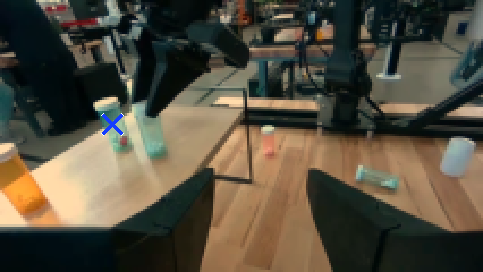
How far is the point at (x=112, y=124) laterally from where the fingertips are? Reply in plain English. Probably 0.165 metres to the left.
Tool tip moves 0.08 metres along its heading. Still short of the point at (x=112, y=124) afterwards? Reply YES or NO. YES
